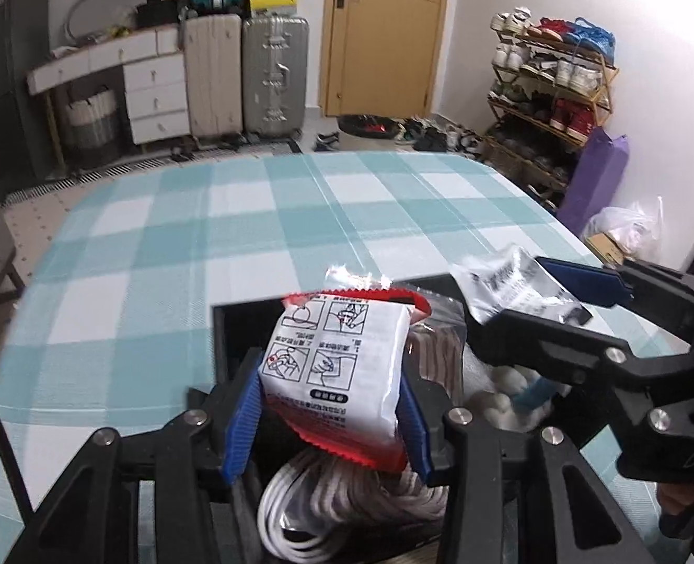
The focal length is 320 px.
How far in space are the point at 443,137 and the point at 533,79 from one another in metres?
0.698

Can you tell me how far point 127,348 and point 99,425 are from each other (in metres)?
0.063

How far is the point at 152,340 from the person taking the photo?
0.198 m

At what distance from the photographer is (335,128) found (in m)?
1.897

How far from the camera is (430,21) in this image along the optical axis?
1.748 meters

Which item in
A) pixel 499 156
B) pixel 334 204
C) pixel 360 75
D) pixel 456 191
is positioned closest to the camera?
pixel 334 204

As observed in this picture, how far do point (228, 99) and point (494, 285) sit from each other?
1.749m

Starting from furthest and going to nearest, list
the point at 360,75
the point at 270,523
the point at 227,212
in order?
the point at 360,75
the point at 227,212
the point at 270,523

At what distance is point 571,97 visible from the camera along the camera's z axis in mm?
1012

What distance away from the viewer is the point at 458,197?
413 mm

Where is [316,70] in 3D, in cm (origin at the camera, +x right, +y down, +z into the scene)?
(-18.8, -144.9, 185.3)

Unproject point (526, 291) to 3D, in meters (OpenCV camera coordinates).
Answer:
(0.086, 0.005, 0.137)

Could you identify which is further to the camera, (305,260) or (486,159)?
(486,159)

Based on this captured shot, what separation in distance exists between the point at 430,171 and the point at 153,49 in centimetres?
159.9

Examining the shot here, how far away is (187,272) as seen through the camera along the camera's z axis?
25.2 cm

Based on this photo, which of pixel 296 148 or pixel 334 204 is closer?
pixel 334 204

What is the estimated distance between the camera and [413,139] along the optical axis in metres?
1.789

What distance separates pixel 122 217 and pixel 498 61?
1.742 m

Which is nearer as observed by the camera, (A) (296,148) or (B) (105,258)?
(B) (105,258)

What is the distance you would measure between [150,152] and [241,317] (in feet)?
6.182

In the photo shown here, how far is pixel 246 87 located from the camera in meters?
1.406

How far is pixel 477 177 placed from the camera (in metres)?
0.480

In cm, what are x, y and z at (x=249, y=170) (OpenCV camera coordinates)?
(-13.3, -15.4, 40.9)
